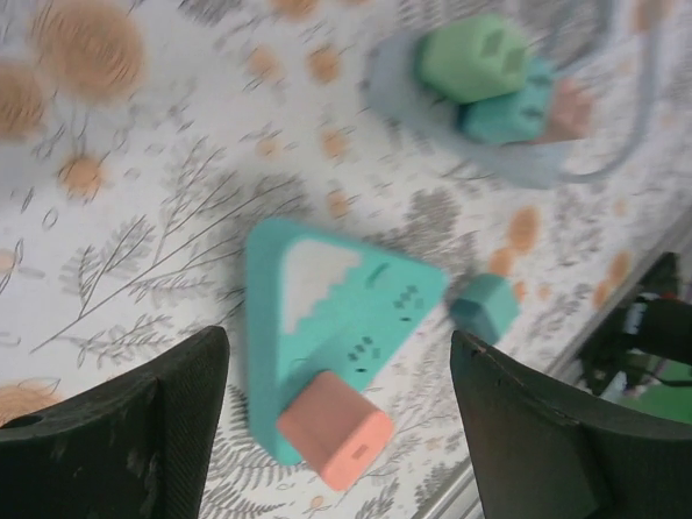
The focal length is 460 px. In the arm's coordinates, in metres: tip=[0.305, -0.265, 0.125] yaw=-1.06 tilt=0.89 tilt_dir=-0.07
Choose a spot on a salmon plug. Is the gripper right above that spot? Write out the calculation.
Salmon plug: at (335, 432)
Where the gripper would land: (221, 286)
Offset right in the picture ~ 0.030 m
Offset up in the picture ~ -0.063 m
Picture right, in the arm's axes = (cos(yaw), sin(yaw)) = (cos(-1.06), sin(-1.06)) = (0.489, -0.872)
Picture up, in the arm's axes = (-sin(yaw), cos(yaw)) = (0.872, 0.489)
Move = offset right * picture right + offset up * picture up = 0.030 * (0.489, -0.872) + (-0.063) * (0.872, 0.489) = (-0.040, -0.057) m
New position = tip + move = (0.305, -0.265) + (-0.040, -0.057) = (0.265, -0.322) m
Length of the move = sqrt((-0.040)**2 + (-0.057)**2) = 0.070 m
Lined up (within 0.02 m)? 0.070 >= 0.02, so no
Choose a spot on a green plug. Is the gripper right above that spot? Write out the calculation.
Green plug: at (472, 55)
Where the gripper would land: (221, 286)
Offset right in the picture ~ 0.104 m
Offset up in the picture ~ 0.114 m
Picture right, in the arm's axes = (cos(yaw), sin(yaw)) = (cos(-1.06), sin(-1.06)) = (0.489, -0.872)
Picture up, in the arm's axes = (-sin(yaw), cos(yaw)) = (0.872, 0.489)
Move = offset right * picture right + offset up * picture up = 0.104 * (0.489, -0.872) + 0.114 * (0.872, 0.489) = (0.150, -0.035) m
New position = tip + move = (0.305, -0.265) + (0.150, -0.035) = (0.455, -0.300) m
Length of the move = sqrt(0.150**2 + (-0.035)**2) = 0.154 m
Lined up (within 0.02 m)? 0.154 >= 0.02, so no
